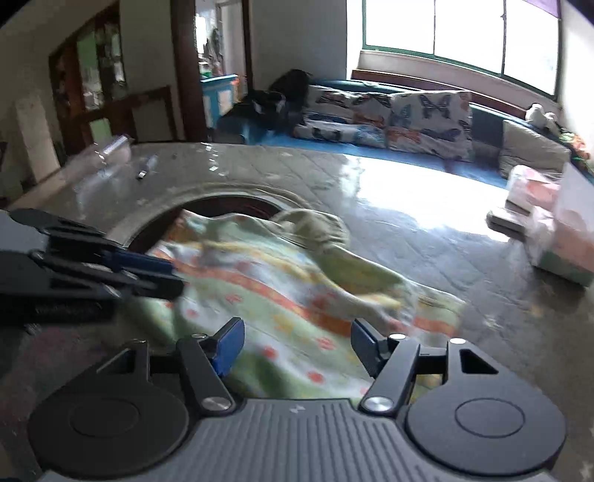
Input: Does the spot at [270, 95] fall at a range of less than 110 centimeters from the camera? Reply YES or NO.
Output: NO
Input: Which has the lower depth value, the spot at [180, 153] or the spot at [276, 472]?
Output: spot at [276, 472]
Input: How much greater is the camera distance to the spot at [475, 85] than to the spot at [253, 438] (cm)? Number only.
Output: 163.5
Input: I'd like the distance from the camera to the spot at [281, 253]. Give it in cm. Number only.
Output: 26.0
Input: So how far is the spot at [180, 153] from the spot at [281, 253] (cm)? Number only.
Output: 47.8
